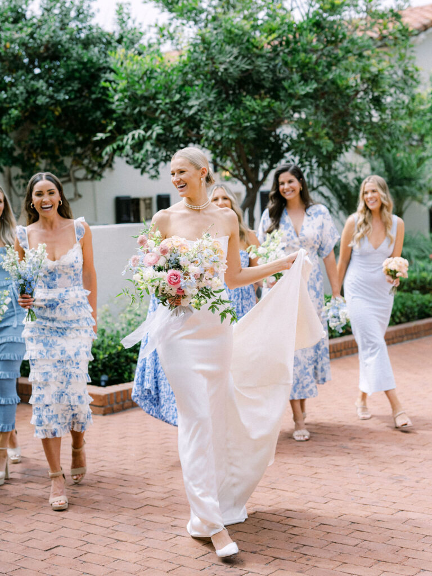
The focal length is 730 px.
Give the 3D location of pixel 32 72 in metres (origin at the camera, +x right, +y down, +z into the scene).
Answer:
(-3.29, -3.88, 13.05)

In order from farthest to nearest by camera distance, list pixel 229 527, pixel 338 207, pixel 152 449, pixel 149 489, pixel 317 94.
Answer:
pixel 338 207, pixel 317 94, pixel 152 449, pixel 149 489, pixel 229 527

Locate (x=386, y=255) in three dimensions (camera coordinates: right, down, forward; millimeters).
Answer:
(1750, -333, 7465)

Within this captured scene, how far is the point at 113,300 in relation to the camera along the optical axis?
11.1m

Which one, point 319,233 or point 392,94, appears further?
point 392,94

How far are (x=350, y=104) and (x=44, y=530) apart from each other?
918cm

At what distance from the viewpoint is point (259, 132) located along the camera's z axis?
11836 millimetres

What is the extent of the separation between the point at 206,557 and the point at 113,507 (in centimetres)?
118

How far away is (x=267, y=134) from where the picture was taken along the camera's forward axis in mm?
12391

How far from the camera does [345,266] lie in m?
7.75

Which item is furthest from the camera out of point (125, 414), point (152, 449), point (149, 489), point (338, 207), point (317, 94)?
point (338, 207)

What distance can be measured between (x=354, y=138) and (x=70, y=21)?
553 cm

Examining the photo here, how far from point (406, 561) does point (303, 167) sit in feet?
30.4

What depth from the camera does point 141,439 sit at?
23.3 feet

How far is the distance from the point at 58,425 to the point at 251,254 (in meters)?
2.33

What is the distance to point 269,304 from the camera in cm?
504

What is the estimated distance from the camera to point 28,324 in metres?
5.47

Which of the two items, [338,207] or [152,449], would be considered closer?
[152,449]

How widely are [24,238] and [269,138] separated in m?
7.73

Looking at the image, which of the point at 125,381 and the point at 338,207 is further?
the point at 338,207

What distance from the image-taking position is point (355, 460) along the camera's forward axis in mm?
6070

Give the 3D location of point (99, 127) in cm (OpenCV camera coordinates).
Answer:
(-219, -303, 1369)

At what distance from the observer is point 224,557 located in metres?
4.20
